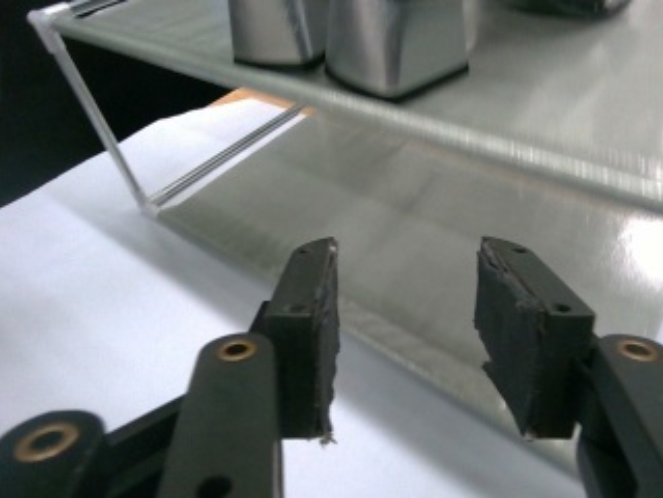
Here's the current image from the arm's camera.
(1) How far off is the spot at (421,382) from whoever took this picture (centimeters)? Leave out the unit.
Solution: 29.8
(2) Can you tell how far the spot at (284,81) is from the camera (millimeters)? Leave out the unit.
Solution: 205
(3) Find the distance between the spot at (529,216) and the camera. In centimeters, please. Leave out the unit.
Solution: 38.2
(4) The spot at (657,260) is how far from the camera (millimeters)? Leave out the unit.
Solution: 328
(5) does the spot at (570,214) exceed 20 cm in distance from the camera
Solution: yes
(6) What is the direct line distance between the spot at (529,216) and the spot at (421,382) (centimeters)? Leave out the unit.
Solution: 18.4
